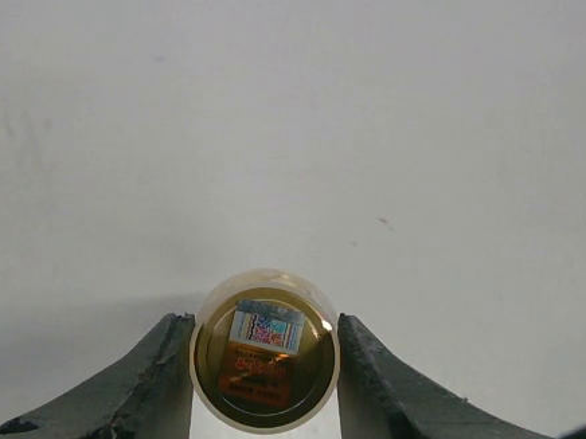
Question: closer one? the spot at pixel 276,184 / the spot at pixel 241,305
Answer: The spot at pixel 241,305

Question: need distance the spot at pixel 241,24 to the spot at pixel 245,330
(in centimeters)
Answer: 27.9cm

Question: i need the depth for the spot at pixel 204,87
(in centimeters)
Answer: 33.8cm

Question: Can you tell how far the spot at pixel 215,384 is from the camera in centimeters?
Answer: 13.2cm

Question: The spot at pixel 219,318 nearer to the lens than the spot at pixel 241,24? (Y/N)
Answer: Y

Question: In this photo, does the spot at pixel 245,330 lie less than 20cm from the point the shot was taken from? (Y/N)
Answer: Y

